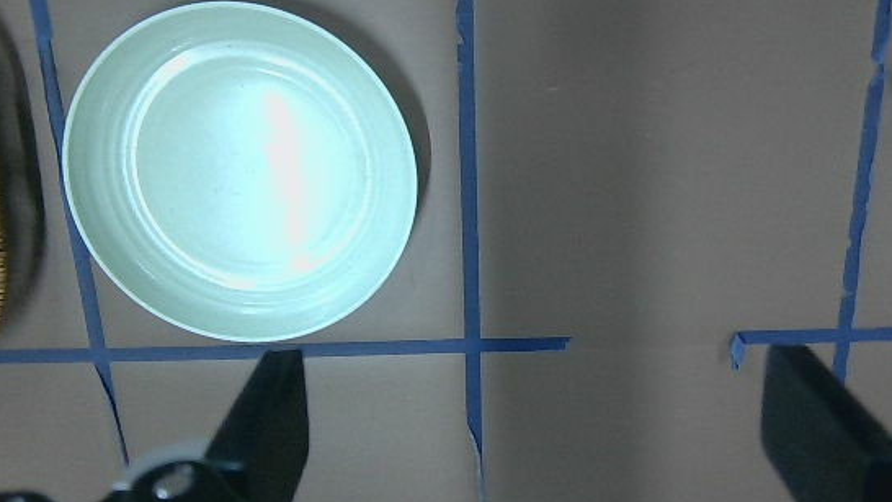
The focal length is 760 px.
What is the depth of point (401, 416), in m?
0.503
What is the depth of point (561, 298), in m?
0.481
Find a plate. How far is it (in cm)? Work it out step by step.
Location: (242, 177)
Edges: (64, 171), (415, 171)
Size in the image = 415 - 64 = 351 px
Real size ~ 19.9 cm
Distance = focal length * real size / size in the image = 760 * 19.9 / 351 = 43.1 cm
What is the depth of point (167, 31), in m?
0.414
